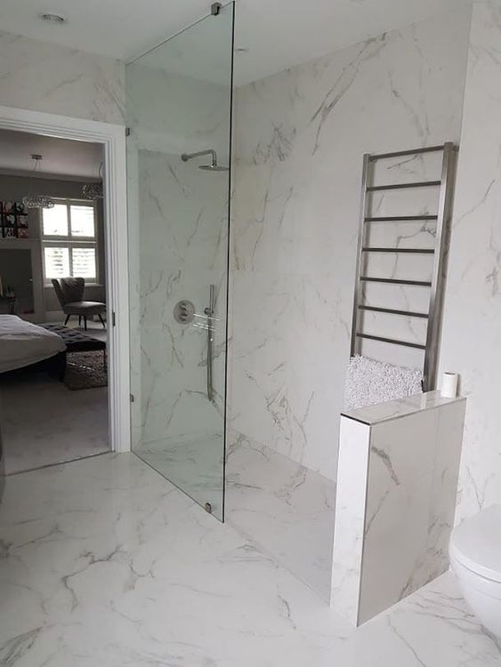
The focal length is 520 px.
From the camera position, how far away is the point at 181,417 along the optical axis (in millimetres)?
3211

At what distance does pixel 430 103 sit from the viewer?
8.38 ft

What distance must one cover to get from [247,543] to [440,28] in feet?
8.79

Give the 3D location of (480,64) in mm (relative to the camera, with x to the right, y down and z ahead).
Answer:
(948, -1107, 2123)

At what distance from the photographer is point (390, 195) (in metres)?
2.78

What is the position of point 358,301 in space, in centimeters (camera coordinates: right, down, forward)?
(61, -18, 293)

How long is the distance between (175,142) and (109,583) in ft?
7.60

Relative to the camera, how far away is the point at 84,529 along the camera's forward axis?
2666 millimetres

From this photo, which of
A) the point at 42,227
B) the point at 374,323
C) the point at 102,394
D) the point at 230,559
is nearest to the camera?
the point at 230,559

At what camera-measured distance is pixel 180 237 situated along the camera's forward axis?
307 cm

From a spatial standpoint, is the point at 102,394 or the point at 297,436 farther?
the point at 102,394

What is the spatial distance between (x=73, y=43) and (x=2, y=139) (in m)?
3.62

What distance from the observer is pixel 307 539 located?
8.71 ft

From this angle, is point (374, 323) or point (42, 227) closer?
point (374, 323)

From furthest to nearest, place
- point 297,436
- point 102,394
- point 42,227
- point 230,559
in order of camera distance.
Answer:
1. point 42,227
2. point 102,394
3. point 297,436
4. point 230,559

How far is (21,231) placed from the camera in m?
8.55

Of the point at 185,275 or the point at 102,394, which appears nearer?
the point at 185,275

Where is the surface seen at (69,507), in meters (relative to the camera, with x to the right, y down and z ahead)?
(-1.01, 0.97, 2.89)

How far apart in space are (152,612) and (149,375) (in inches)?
64.9

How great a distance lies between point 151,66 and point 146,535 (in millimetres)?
2649

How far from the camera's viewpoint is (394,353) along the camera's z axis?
284 centimetres

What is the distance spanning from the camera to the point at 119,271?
3.44 metres

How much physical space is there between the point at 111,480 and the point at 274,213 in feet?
6.80
